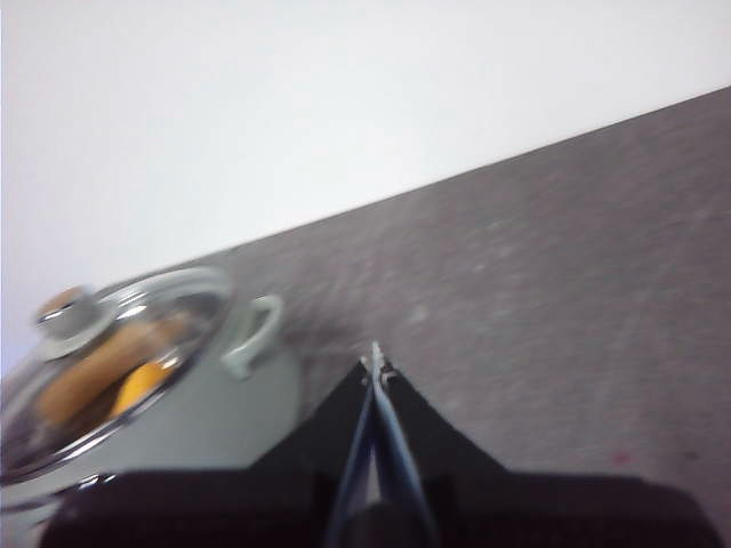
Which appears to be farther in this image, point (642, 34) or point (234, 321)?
point (642, 34)

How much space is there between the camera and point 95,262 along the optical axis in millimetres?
1038

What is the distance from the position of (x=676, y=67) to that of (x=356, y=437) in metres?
0.73

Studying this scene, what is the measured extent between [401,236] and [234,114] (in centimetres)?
33.6

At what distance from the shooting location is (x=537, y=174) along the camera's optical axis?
2.208ft

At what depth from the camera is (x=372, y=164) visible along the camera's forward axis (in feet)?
2.64

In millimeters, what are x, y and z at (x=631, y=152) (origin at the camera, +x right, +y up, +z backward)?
(304, 143, -614)

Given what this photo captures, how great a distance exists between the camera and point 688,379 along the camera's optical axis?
13.40 inches

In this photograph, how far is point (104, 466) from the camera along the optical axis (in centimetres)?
32.8

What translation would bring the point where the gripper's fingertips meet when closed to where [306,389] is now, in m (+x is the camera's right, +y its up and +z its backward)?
(-0.067, -0.089, -0.371)

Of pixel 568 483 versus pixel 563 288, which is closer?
pixel 568 483

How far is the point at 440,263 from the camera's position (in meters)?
0.59

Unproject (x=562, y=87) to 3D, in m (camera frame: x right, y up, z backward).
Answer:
(0.248, 0.246, -0.685)

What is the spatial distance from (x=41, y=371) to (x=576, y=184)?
591mm

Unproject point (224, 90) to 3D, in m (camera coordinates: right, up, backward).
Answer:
(-0.225, 0.273, -0.775)

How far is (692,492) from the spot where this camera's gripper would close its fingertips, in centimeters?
24.9

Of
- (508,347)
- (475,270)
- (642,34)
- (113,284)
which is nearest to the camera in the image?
(508,347)

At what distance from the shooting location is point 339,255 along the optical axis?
725 millimetres

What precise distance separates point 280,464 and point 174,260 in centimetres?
99.6

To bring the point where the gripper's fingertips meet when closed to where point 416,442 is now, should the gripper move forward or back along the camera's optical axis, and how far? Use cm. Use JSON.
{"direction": "back", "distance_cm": 4.6}

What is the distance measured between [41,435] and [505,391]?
39.4cm

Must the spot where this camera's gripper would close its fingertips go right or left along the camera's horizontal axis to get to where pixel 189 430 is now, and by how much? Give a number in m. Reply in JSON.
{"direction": "left", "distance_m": 0.126}

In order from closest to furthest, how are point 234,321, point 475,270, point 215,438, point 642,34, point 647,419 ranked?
point 647,419 → point 215,438 → point 234,321 → point 475,270 → point 642,34

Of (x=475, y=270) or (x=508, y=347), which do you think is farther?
(x=475, y=270)

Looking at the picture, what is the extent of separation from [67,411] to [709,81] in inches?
31.96

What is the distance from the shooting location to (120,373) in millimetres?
510

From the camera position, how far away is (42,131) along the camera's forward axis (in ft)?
2.86
